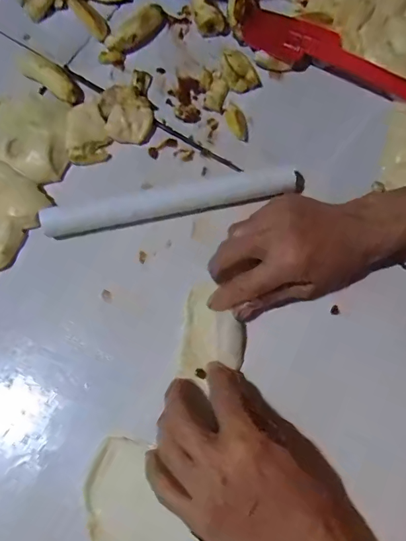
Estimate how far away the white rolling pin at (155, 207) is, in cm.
38.1
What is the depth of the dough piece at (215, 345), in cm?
35.2
